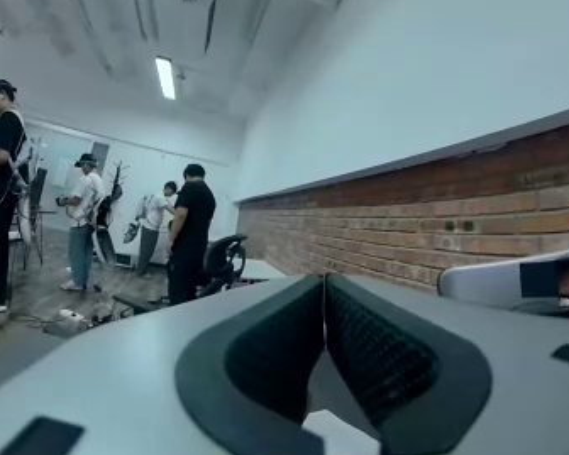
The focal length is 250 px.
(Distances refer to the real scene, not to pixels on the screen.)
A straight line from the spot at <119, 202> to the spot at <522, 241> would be 5.9 m long.
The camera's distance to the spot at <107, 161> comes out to 4.7 m.
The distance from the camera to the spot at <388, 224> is 1.1 m.
